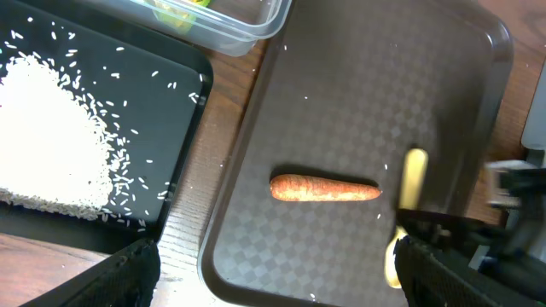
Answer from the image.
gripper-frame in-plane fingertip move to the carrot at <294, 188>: 2 centimetres to the right / 8 centimetres down
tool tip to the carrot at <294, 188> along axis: 17 centimetres
